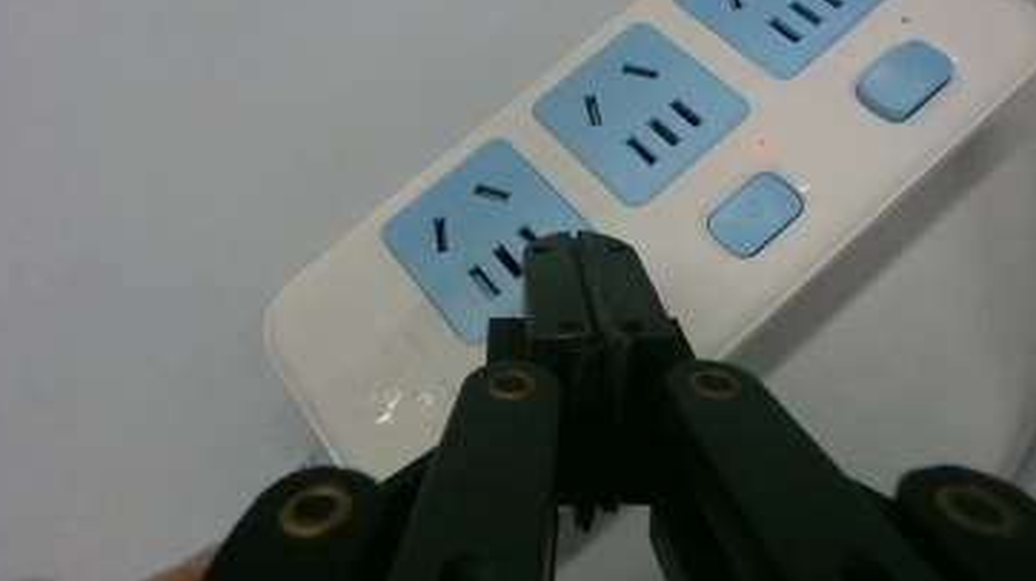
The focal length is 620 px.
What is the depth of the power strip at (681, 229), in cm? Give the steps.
Physical size ≈ 7.1 cm
Endpoints: (552, 69), (760, 327)
Size in the image = sqrt((760 - 552)^2 + (327 - 69)^2) = 331 px
Depth = focal length * physical size / size in the image = 620 * 7.1 / 331 = 13.3 cm
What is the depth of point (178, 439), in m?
0.155
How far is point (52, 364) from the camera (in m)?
0.168
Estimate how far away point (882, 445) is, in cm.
13.0
